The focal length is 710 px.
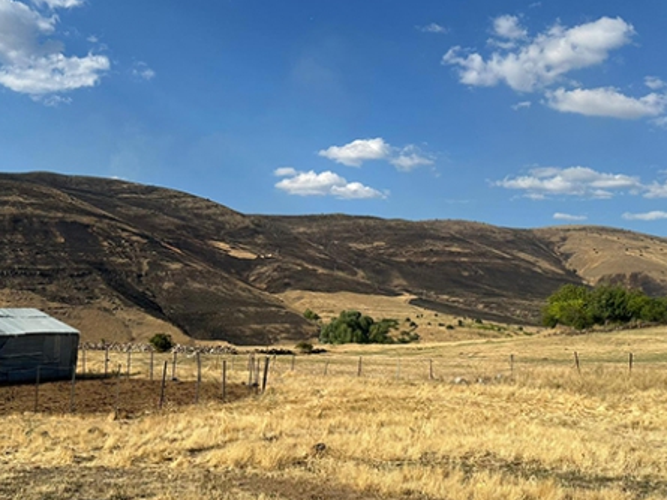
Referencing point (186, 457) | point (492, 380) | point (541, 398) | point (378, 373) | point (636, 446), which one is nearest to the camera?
point (186, 457)

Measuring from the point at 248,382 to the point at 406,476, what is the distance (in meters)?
24.7

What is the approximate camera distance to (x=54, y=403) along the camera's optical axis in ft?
98.3

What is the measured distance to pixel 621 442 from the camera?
2231cm

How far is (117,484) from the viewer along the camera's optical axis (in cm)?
1485

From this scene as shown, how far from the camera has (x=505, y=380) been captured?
128 ft

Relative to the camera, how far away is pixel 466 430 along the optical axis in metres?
23.2

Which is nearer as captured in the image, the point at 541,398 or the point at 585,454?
the point at 585,454

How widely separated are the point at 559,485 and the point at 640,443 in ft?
29.5

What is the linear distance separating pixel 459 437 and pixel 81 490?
1129 centimetres

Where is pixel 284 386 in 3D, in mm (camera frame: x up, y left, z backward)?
(-7077, 2557, -36523)

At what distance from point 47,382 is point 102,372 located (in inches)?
236

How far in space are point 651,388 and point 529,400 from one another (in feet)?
20.8

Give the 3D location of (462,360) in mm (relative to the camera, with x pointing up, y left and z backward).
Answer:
(-9579, -11184, -61792)

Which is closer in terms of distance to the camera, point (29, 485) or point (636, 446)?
point (29, 485)

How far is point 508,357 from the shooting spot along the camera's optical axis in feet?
211

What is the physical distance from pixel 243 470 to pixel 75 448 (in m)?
5.52

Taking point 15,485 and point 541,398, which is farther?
point 541,398

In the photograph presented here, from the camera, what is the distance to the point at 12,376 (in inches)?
1640

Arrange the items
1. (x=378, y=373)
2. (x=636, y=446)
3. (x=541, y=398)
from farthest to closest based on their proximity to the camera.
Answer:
(x=378, y=373) → (x=541, y=398) → (x=636, y=446)

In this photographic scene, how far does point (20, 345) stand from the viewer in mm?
42401

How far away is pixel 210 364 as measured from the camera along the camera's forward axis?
5528cm

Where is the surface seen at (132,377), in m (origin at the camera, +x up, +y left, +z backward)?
(-7.81, 12.24, -42.98)
